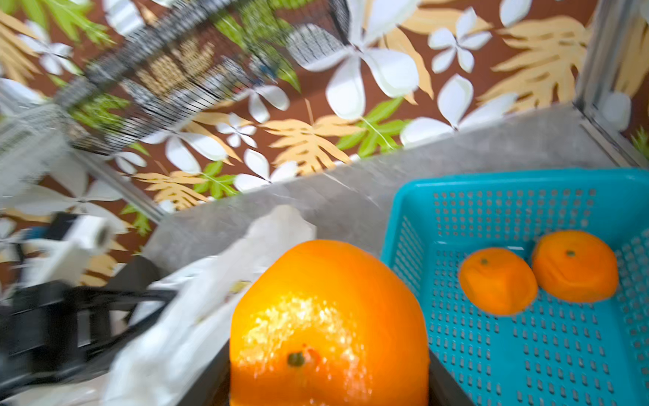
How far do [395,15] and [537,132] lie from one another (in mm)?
322

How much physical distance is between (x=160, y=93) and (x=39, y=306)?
1.702 ft

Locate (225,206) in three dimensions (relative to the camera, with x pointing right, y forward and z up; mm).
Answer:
(-296, 751, -9)

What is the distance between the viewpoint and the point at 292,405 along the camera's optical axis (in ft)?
0.217

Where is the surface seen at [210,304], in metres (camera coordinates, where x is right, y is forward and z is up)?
(-0.109, 0.240, -0.091)

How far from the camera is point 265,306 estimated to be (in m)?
0.071

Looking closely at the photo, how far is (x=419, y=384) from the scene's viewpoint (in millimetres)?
66

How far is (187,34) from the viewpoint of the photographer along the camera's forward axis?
18.57 inches

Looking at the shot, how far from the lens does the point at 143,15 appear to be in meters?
0.463

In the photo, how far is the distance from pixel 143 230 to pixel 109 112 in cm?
39.7

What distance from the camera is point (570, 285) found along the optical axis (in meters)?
0.271

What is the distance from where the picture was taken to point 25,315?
0.181 meters

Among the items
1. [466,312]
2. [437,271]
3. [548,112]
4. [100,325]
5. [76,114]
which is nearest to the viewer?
[100,325]

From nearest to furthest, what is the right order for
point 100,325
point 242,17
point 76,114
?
point 100,325 → point 242,17 → point 76,114

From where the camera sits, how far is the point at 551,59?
44.9 cm

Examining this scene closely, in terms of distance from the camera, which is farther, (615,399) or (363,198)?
(363,198)

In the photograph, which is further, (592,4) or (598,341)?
(592,4)

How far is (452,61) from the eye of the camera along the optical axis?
1.539ft

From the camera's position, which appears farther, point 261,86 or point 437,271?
point 261,86

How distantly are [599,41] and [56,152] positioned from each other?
1.078 metres

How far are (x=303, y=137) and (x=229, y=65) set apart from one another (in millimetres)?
214

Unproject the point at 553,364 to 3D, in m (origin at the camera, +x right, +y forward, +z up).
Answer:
(0.245, 0.268, -0.161)

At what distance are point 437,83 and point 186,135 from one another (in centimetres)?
61.1
